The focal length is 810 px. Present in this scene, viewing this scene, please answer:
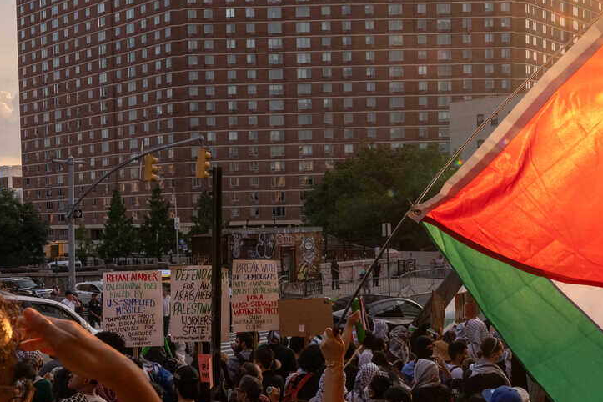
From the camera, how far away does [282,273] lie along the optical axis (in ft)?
156

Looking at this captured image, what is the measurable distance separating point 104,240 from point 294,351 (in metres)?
68.5

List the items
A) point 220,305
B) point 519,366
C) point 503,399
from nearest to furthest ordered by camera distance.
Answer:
1. point 503,399
2. point 220,305
3. point 519,366

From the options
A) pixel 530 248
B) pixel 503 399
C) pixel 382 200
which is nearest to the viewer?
pixel 530 248

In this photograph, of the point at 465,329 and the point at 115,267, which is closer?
the point at 465,329

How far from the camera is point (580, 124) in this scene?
3986 millimetres

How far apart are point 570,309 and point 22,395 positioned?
2.73 meters

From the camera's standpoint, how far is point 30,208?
61311 mm

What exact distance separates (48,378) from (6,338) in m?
7.35

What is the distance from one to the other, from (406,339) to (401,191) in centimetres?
4945

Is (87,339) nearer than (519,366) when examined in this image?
Yes

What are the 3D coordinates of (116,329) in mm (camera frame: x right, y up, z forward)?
(-2374, -1642, 10151)

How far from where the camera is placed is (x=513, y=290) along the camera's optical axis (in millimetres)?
3884

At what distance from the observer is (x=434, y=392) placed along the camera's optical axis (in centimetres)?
712

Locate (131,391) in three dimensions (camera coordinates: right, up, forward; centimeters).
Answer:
(-30, -33, 138)

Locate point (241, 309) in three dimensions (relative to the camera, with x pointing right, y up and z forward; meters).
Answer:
(-0.80, -1.44, 10.65)

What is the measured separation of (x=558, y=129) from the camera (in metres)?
4.02

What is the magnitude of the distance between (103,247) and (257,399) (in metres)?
72.8

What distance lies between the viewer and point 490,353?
30.9 ft

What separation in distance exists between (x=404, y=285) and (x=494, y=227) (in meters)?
33.8

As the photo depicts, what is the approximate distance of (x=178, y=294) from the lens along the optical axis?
10.4m

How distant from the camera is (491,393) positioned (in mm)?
5497

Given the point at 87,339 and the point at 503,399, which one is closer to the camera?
the point at 87,339
